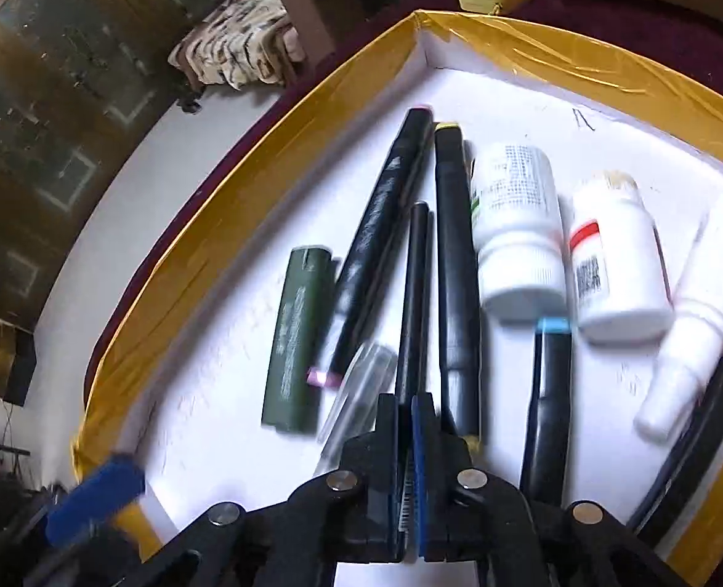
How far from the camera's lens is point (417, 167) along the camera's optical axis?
0.519 ft

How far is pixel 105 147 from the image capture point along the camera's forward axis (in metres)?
2.131

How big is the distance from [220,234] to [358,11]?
1.278m

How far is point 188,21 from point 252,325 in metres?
3.027

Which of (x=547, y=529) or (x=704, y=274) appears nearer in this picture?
(x=547, y=529)

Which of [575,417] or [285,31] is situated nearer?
[575,417]

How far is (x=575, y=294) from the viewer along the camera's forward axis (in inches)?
4.10

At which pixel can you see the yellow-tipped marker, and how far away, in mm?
[456, 276], 128 mm

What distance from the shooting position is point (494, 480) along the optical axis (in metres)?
0.073

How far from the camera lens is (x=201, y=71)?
1697 millimetres

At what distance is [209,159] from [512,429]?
1.935 meters

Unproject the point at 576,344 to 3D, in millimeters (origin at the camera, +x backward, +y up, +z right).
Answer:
(-112, -17, 72)

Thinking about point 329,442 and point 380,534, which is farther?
point 329,442

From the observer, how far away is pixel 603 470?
9.3 centimetres

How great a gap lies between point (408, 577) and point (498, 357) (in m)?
0.084

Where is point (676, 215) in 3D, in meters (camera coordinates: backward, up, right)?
(-0.111, 0.034, 0.126)

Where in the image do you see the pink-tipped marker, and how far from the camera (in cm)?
[370, 239], 14.6 cm

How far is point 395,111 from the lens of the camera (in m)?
0.189

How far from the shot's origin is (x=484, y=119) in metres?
0.166

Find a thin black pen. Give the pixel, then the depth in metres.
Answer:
(417,276), 0.138 metres
